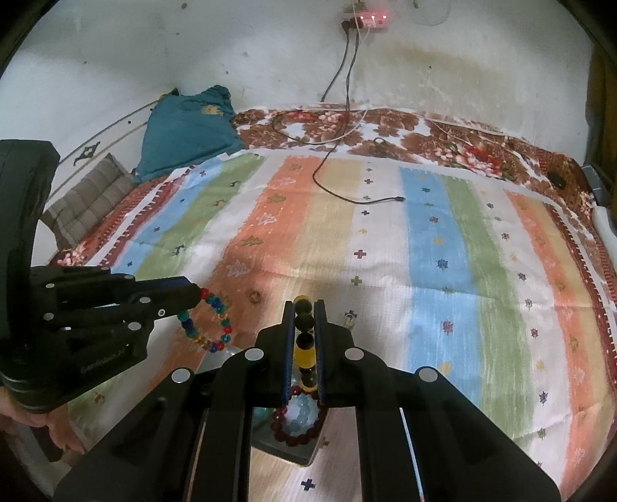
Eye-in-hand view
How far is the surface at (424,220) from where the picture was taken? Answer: ~42.2 centimetres
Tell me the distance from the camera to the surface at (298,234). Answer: ~42.3 centimetres
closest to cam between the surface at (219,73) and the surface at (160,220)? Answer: The surface at (160,220)
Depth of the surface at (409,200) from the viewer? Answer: ~46.8 centimetres
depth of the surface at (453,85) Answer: ~59.7 centimetres
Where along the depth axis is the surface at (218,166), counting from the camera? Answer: ~63.3 centimetres
